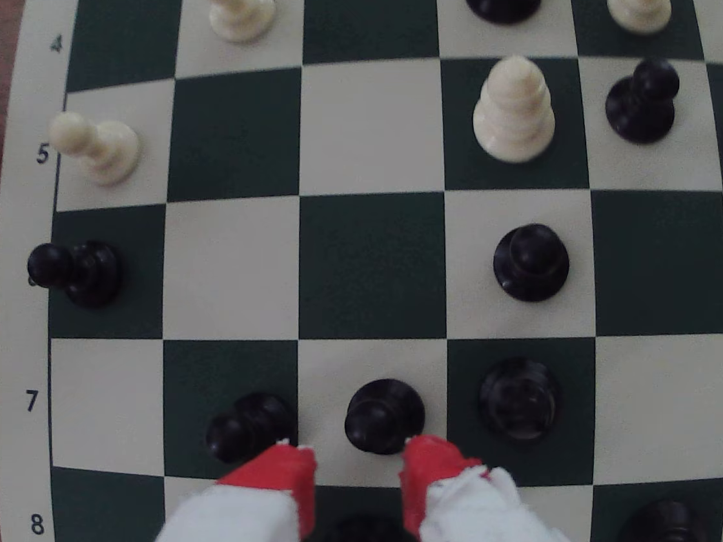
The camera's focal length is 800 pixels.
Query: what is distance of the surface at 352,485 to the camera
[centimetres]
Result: The surface at 352,485 sits about 19.0 centimetres away.
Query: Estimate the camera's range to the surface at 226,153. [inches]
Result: I'd say 8.0 inches.
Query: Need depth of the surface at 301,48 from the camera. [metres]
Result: It's about 0.203 metres away.
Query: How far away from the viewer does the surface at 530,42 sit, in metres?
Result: It's 0.194 metres away.
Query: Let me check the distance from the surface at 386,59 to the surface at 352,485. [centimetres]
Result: The distance is about 10.8 centimetres.
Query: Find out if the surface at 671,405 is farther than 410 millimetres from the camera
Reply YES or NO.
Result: NO.
